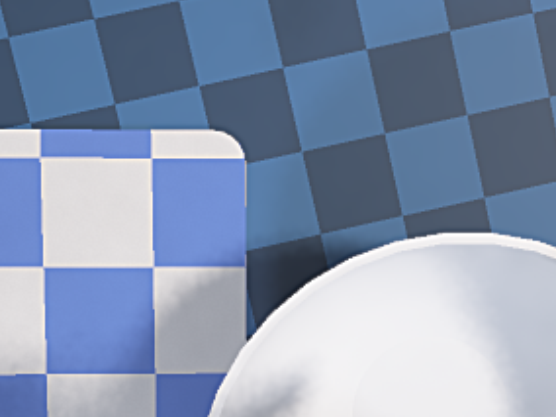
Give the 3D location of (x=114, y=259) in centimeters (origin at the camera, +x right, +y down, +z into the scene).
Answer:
(-6.5, 2.1, 23.2)

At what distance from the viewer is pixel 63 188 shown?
23.3 centimetres

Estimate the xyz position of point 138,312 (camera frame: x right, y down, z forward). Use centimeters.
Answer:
(-5.6, 4.3, 23.3)

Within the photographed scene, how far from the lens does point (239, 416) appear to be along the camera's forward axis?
7.28 inches

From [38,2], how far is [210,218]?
0.361 feet

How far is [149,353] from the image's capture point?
0.233 metres

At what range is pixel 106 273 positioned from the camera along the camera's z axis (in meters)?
0.233

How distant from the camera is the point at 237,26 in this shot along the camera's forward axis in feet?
0.731

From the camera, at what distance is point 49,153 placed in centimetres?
23.3

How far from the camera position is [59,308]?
0.236 metres

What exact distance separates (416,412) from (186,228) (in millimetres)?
121

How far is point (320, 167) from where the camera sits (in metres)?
0.222

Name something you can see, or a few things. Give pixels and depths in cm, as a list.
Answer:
- bowl (447, 408): 21.6 cm
